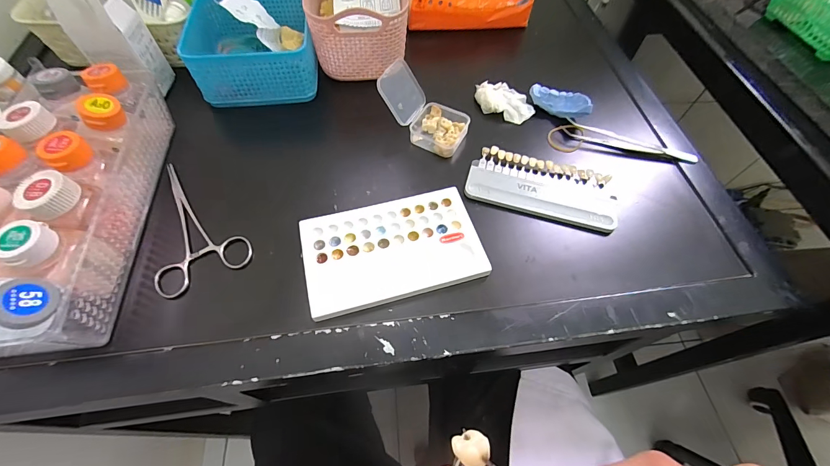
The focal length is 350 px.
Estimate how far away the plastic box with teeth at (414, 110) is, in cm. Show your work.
Endpoints: (379, 77), (459, 146)
True size: about 11.3 cm
Apparent size = sqrt((459 - 379)^2 + (146 - 77)^2) = 106 px
Distance = focal length * true size / apparent size = 350 * 11.3 / 106 = 37.3 cm
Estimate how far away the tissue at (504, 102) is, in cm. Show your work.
Endpoints: (475, 91), (535, 112)
True size: about 7.5 cm
Apparent size = sqrt((535 - 475)^2 + (112 - 91)^2) = 64 px
Distance = focal length * true size / apparent size = 350 * 7.5 / 64 = 41.0 cm
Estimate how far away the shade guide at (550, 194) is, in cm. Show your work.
Endpoints: (468, 170), (618, 207)
True size: about 15.6 cm
Apparent size = sqrt((618 - 468)^2 + (207 - 170)^2) = 154 px
Distance = focal length * true size / apparent size = 350 * 15.6 / 154 = 35.5 cm
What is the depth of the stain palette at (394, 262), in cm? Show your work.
Endpoints: (304, 271), (476, 230)
True size: about 15.7 cm
Apparent size = sqrt((476 - 304)^2 + (271 - 230)^2) = 177 px
Distance = focal length * true size / apparent size = 350 * 15.7 / 177 = 31.0 cm
